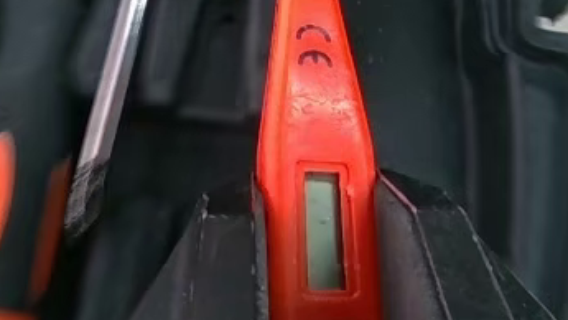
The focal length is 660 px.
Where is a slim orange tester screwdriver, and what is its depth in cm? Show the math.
Position in the image: (311, 141)
Edge pixels: (259, 189), (374, 185)
Apparent span = sqrt((374 - 259)**2 + (189 - 185)**2) = 115 px
Physical span ~ 1.6 cm
Distance = focal length * physical span / apparent span = 660 * 1.6 / 115 = 9.2 cm
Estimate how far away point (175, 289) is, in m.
0.071
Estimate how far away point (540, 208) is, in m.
0.128
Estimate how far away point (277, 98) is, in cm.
9.6
